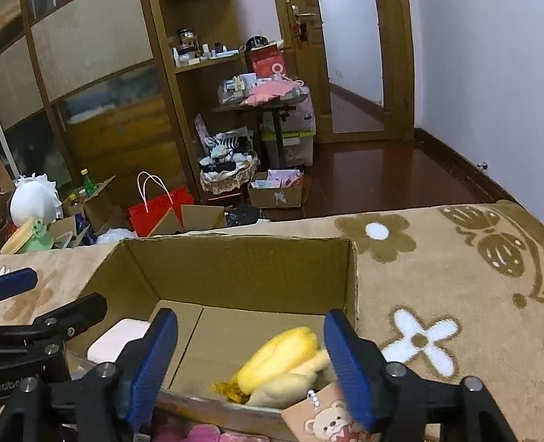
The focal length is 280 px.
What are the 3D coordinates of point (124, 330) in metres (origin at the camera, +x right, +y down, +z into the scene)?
(-0.150, 0.110, 0.244)

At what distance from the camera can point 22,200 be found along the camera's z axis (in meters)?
0.743

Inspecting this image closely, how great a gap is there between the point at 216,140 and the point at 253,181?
12.03 inches

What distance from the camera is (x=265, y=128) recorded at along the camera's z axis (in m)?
1.487

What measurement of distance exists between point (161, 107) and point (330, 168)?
0.999 metres

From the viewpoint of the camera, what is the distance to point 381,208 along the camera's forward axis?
1263 mm

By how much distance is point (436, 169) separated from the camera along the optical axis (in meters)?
1.548

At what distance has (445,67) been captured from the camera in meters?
1.335

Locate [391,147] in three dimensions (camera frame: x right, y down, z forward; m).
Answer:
(0.856, -0.533, 1.857)

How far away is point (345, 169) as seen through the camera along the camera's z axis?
1.628m

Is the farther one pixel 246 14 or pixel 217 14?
pixel 246 14

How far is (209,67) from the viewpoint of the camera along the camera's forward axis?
1268 millimetres

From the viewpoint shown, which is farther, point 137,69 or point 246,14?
point 246,14

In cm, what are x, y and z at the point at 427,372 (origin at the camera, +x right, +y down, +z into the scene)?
(15.1, 13.9, 21.0)

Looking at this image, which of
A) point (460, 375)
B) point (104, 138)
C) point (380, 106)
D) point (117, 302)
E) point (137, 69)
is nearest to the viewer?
point (460, 375)

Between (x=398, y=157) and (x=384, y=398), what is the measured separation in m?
1.904

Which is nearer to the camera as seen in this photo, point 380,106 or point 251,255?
point 251,255

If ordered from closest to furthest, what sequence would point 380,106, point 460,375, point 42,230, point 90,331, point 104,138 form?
point 460,375, point 90,331, point 42,230, point 104,138, point 380,106

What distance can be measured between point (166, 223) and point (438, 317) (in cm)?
80.0

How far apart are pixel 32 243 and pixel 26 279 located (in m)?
0.760

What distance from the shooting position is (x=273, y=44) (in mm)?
1402

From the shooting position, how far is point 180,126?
1.204 m

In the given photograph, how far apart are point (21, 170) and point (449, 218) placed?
2.065 m
